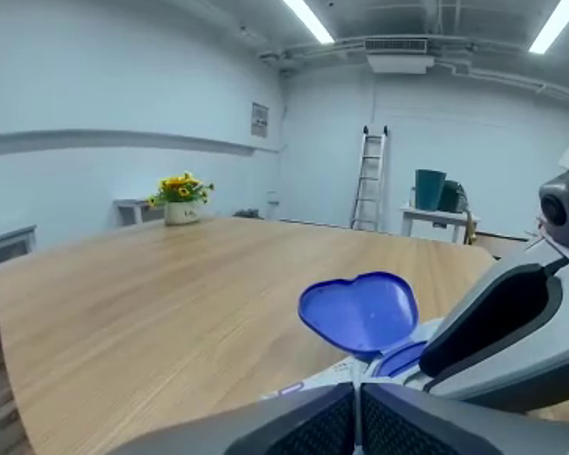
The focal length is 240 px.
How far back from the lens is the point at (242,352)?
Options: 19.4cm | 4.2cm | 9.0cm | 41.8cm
19.4cm

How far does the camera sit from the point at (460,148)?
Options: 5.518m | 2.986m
2.986m

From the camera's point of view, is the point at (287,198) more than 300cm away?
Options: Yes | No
Yes

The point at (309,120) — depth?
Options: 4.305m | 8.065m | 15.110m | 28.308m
4.305m

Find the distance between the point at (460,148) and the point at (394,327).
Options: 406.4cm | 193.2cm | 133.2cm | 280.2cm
406.4cm

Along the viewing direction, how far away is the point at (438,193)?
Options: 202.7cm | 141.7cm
141.7cm

